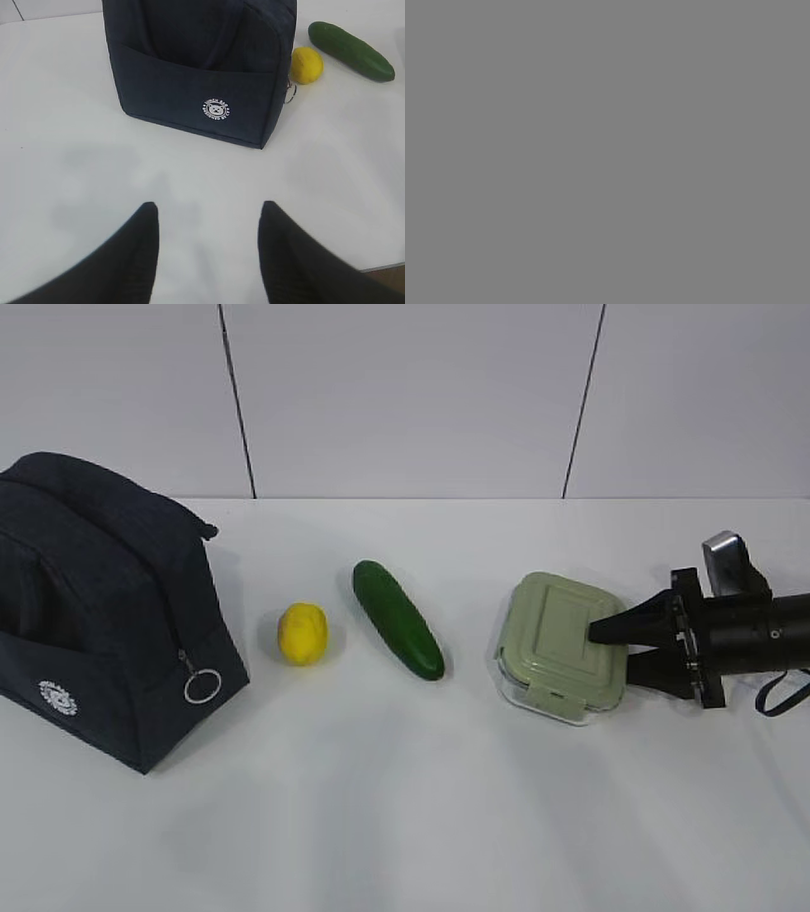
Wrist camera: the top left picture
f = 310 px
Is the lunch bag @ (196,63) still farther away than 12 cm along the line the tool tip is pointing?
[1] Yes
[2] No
[1] Yes
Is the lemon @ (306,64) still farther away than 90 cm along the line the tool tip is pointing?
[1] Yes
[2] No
[2] No
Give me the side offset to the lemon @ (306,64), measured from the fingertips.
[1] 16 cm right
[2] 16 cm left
[1] 16 cm right
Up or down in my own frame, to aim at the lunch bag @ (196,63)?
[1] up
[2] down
[1] up
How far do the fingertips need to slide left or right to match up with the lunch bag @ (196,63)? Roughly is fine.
1 cm left
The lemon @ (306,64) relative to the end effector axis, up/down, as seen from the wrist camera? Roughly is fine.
1 cm up
